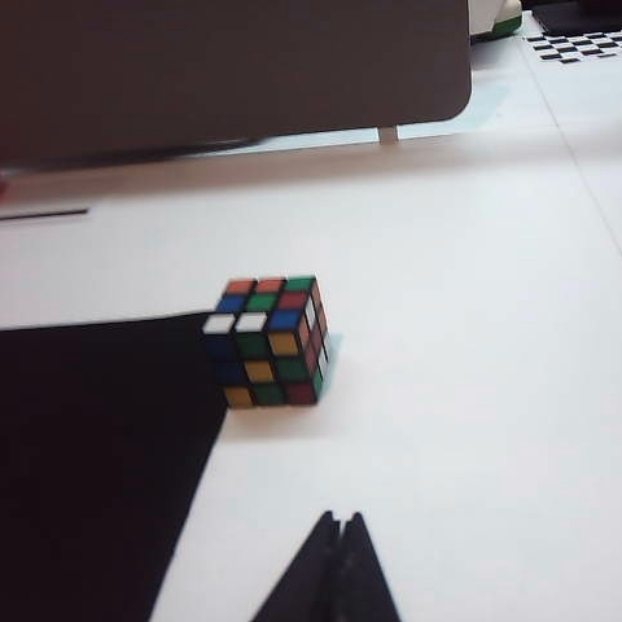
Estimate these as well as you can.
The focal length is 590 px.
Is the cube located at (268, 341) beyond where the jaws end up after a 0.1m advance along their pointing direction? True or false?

true

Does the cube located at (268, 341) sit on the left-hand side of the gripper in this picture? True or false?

true

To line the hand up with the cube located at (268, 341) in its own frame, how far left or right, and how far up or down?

0.069m to the left, 0.107m down

